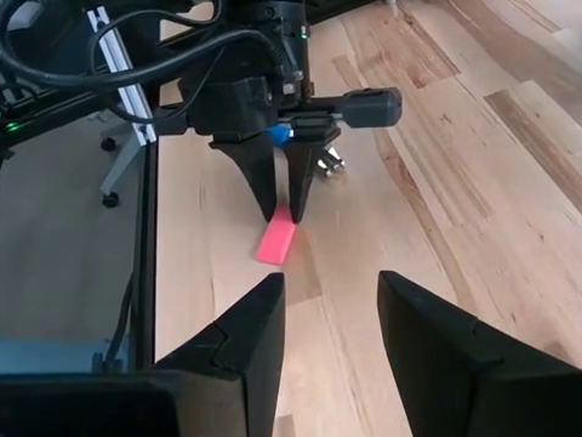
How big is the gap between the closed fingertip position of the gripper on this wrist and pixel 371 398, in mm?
158

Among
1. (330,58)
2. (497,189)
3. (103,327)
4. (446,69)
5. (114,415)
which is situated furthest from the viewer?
(103,327)

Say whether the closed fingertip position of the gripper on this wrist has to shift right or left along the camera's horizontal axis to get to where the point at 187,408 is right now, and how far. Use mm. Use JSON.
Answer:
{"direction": "left", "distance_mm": 23}

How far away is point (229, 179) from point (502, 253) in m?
0.242

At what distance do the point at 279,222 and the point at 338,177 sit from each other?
2.60 inches

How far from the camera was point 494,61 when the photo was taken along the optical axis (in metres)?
0.365

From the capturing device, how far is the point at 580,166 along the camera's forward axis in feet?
0.914

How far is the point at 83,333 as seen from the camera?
4.551 ft

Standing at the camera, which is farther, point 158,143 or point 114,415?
point 158,143

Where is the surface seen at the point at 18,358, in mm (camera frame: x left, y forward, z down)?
(435, 630, 224)

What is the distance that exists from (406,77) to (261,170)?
0.189 m

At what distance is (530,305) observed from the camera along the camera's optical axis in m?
0.237

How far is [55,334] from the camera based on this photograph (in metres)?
1.425

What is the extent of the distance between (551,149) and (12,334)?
180.0 centimetres

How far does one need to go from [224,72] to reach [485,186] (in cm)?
20.6

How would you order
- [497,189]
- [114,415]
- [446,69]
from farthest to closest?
[446,69], [497,189], [114,415]

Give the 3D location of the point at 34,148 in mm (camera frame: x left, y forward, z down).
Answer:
(1453, 2236, -396)

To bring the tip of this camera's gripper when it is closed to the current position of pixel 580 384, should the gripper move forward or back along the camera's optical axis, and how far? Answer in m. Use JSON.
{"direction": "back", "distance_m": 0.070}

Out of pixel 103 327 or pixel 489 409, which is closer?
pixel 489 409

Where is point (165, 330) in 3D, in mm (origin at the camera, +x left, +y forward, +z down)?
(97, 304, 87)

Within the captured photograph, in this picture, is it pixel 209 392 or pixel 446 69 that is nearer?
pixel 209 392

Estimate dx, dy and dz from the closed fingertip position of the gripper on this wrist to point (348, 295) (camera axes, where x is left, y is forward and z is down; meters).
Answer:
(-0.028, 0.167, 0.035)

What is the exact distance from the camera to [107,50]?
43.5cm

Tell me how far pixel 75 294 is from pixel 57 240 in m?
0.344

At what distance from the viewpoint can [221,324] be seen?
0.073 metres

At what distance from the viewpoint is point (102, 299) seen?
4.735ft

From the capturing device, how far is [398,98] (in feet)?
0.839
